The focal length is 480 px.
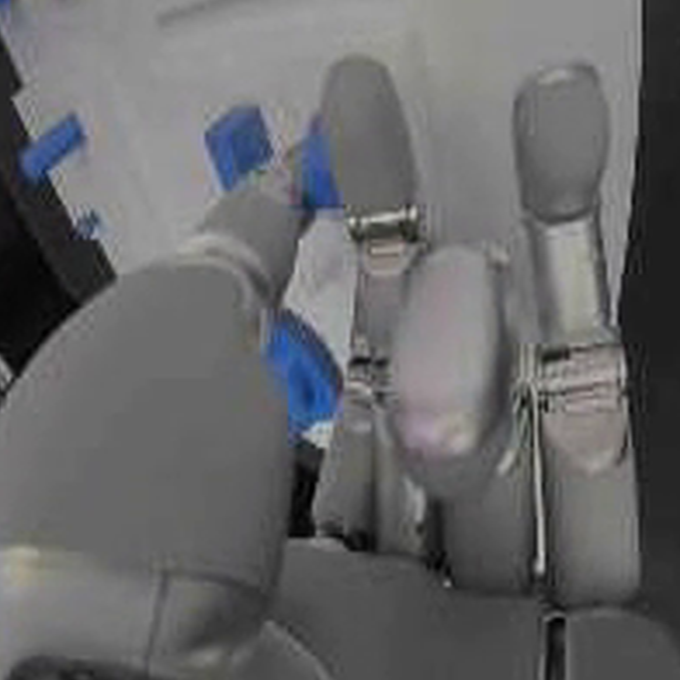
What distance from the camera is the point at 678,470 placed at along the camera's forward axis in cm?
14.6

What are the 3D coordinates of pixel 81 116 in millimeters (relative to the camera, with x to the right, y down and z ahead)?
(-140, -96, 217)

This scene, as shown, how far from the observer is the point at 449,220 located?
0.450 feet

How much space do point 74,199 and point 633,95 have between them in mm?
328

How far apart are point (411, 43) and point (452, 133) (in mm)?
23

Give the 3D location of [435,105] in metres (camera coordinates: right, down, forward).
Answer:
(0.026, -0.050, 0.118)

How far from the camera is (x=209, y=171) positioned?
7.33 inches

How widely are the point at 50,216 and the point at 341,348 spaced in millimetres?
429

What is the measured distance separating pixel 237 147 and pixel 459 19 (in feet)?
0.235

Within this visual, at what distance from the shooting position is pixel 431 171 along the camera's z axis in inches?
5.13

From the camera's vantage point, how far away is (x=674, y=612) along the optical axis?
0.196 m

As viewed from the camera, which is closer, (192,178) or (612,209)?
(612,209)

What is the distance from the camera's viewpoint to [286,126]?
0.139 meters

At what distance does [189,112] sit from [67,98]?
108 mm

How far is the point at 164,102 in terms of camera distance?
0.178 metres

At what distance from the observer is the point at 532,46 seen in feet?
0.316

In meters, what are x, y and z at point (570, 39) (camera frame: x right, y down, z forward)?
(0.054, -0.053, 0.091)

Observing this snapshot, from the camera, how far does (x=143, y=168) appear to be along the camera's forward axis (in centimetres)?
21.9

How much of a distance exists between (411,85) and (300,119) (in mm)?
38
